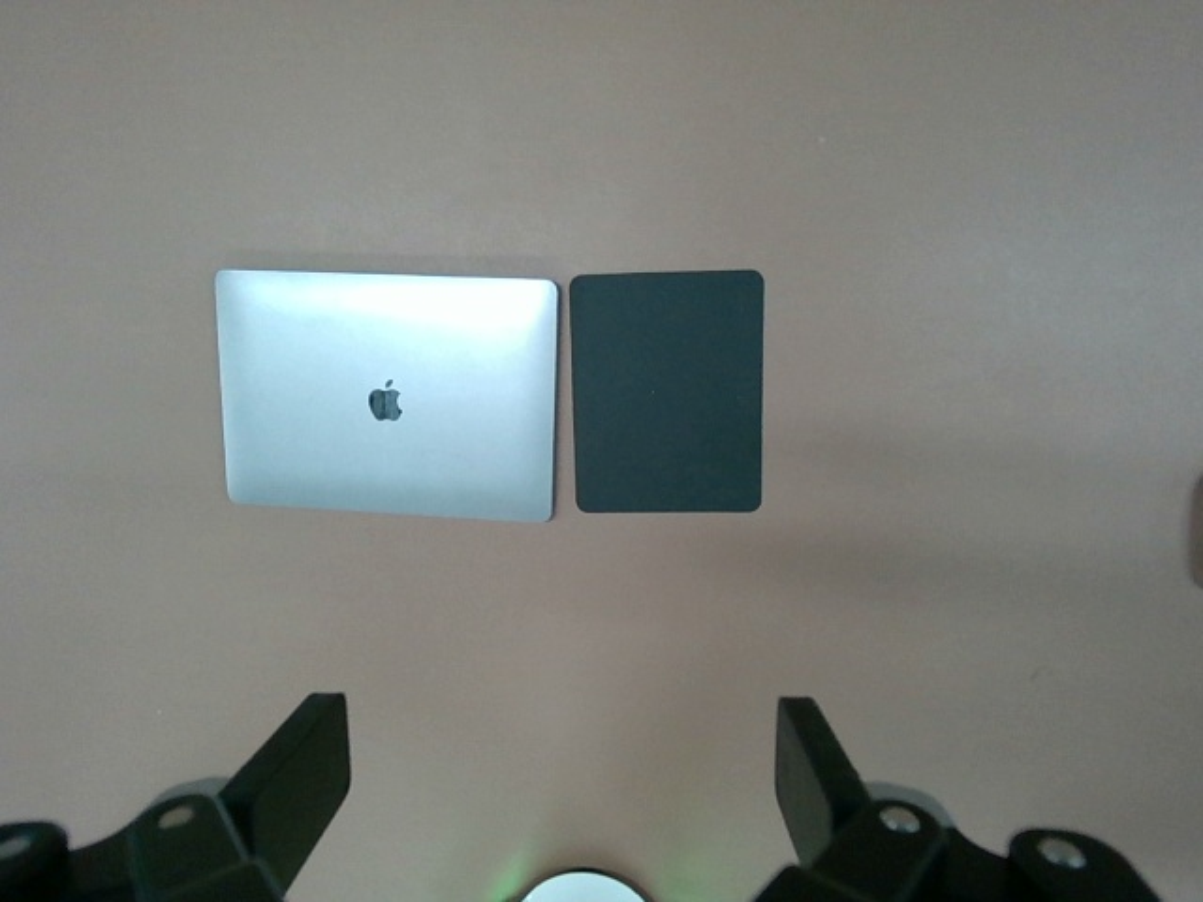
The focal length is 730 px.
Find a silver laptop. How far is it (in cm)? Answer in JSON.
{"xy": [382, 393], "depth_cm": 64.4}
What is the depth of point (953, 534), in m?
0.638
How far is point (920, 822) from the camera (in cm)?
10.3
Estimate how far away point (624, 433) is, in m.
0.641
